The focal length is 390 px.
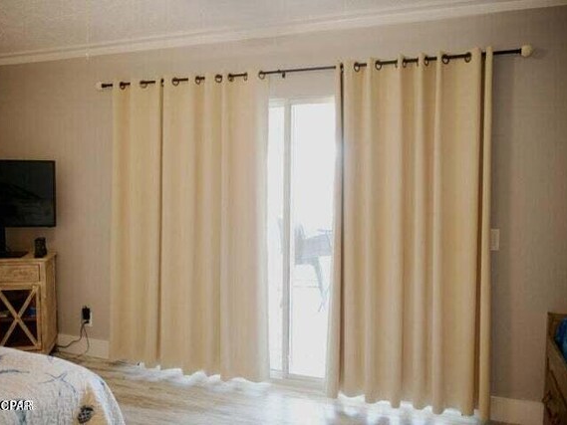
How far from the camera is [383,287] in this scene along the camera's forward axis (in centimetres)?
249

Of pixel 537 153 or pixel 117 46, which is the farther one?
pixel 117 46

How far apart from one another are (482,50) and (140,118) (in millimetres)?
2320

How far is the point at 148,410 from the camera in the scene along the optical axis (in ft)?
8.16

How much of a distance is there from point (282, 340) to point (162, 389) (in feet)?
2.97

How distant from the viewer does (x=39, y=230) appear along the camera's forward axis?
10.9 ft

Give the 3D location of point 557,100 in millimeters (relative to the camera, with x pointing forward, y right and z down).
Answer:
(2281, 1568, -645)

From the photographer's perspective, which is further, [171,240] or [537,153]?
[171,240]

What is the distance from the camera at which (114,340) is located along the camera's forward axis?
3.01 metres

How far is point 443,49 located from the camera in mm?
2421

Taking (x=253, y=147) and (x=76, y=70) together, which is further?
(x=76, y=70)

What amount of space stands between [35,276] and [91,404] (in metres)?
1.98

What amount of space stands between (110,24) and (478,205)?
2681 mm

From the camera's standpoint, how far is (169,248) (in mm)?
2861

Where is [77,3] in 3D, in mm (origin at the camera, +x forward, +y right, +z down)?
(2386, -1261, -1279)

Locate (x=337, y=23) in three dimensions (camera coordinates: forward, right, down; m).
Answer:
(2.59, 0.35, -1.24)

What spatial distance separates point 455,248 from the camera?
238cm

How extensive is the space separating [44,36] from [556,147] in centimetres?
354

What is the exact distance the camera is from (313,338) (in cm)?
354

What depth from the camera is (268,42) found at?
2.74m

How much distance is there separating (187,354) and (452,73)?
2.56 meters
